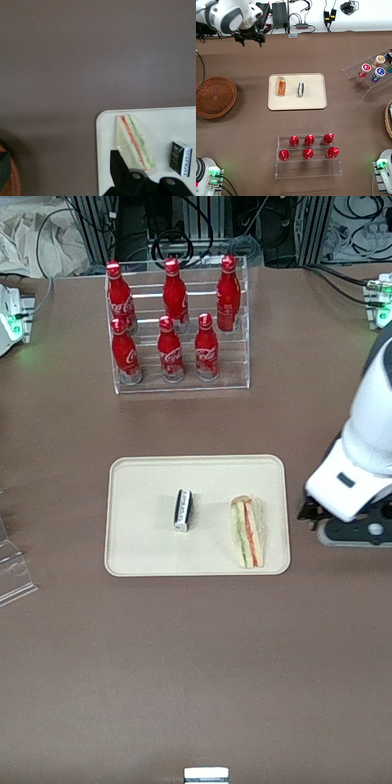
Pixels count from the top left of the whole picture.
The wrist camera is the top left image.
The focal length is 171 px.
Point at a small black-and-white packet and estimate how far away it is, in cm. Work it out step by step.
Pixel: (180, 158)
Opposite edges: (179, 174), (182, 143)
Size in the image = sqrt((182 - 179)^2 + (174 - 143)^2) = 31 px
True size: about 7.6 cm
Distance = focal length * true size / size in the image = 171 * 7.6 / 31 = 41.9 cm
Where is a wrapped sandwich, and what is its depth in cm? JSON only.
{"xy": [135, 141], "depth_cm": 46.1}
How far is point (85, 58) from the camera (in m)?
0.458
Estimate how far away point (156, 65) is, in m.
0.458
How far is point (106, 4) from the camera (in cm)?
45.5
